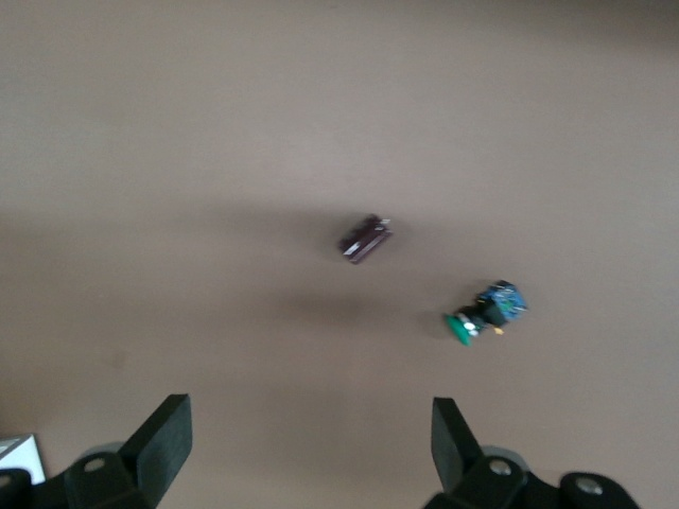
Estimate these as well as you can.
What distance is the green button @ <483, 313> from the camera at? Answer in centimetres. The camera is 43.5 cm from the green button @ <483, 313>.
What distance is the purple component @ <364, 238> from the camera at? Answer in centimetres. The camera is 42.0 cm from the purple component @ <364, 238>.
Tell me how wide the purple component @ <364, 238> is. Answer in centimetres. I'd put it at 3.1 cm.
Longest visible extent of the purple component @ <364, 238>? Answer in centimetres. Roughly 5.8 cm at its longest.
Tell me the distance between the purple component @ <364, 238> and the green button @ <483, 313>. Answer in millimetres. Close to 150 mm.
